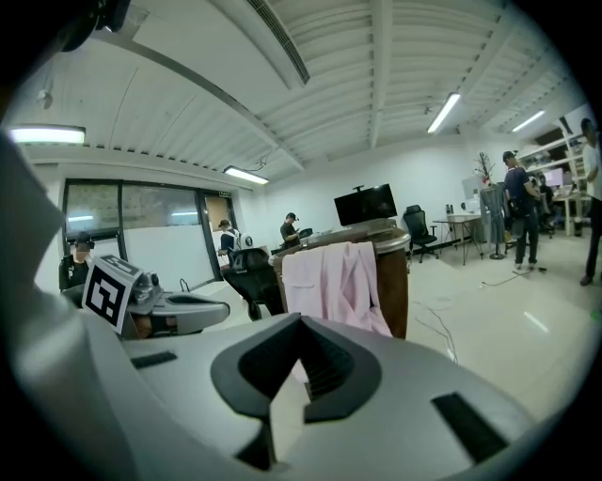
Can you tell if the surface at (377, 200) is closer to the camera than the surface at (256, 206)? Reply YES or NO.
YES
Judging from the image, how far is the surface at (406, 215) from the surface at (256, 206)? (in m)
approx. 3.93 metres
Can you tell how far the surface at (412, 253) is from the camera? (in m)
approx. 2.76 metres
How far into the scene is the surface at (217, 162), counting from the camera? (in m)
approx. 2.48 metres
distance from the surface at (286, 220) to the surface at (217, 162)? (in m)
approx. 1.89 metres
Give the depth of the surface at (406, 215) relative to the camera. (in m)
approx. 2.76 metres
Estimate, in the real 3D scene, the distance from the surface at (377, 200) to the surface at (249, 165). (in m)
approx. 2.94 metres
